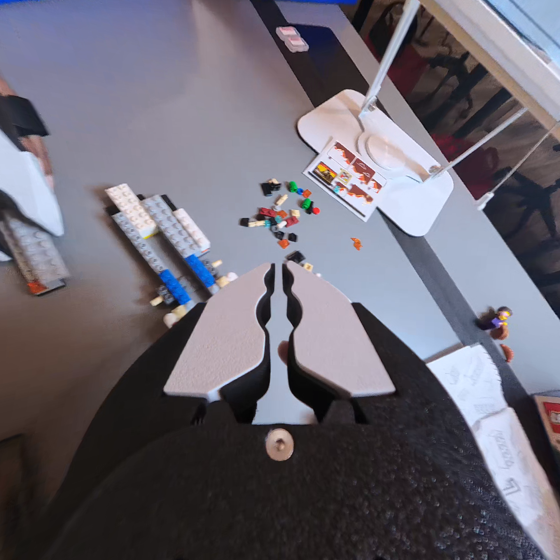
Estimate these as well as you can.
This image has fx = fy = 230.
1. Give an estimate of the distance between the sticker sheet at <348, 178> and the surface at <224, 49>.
248mm
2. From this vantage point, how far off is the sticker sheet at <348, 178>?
302mm
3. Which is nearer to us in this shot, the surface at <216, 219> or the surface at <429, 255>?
the surface at <216, 219>
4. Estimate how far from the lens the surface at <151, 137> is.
243mm
